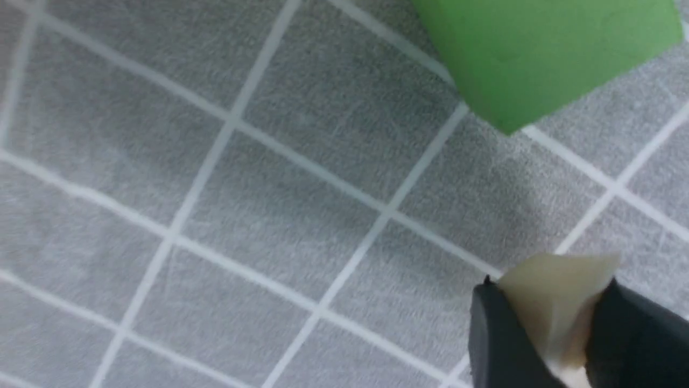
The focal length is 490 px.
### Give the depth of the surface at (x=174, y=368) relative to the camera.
Approximately 6 inches

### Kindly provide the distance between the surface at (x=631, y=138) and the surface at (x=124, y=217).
Approximately 6 inches

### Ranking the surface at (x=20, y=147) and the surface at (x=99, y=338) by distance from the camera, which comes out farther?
The surface at (x=99, y=338)

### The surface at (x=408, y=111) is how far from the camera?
Approximately 5 inches

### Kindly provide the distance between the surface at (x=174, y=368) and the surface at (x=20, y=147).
Approximately 3 inches

